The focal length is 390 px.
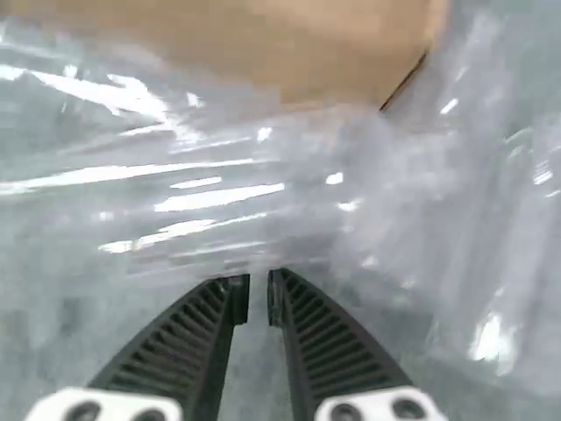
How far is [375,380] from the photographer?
0.084 m

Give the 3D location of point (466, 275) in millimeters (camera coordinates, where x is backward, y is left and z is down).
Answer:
(-160, -72, 26)

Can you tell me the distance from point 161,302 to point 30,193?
58mm

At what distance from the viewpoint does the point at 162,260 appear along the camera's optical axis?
0.444ft

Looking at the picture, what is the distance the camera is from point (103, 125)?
5.75 inches

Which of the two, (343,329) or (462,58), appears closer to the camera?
(343,329)

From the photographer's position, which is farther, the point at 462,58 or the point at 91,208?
the point at 462,58

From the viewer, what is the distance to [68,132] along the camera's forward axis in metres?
0.146

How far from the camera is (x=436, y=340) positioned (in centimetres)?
15.3

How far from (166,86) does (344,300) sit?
0.106m

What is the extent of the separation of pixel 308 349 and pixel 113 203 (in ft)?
0.280

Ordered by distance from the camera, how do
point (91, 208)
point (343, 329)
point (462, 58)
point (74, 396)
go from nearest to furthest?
point (74, 396) < point (343, 329) < point (91, 208) < point (462, 58)

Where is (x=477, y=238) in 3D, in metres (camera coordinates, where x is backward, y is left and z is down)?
(-0.164, -0.078, 0.011)

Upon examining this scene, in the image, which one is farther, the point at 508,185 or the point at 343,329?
the point at 508,185

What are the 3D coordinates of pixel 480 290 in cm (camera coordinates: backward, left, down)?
(-15.9, -7.7, 3.2)

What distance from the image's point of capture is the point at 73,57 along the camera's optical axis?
155mm

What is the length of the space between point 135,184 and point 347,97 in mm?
85

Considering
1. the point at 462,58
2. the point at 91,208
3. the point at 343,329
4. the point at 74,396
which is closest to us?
the point at 74,396

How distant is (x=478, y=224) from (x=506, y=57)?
3.23 inches

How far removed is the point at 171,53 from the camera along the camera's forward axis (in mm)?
152

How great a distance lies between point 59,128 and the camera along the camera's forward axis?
0.482 feet

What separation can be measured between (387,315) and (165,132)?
0.356 feet

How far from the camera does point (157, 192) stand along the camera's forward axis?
0.456 feet
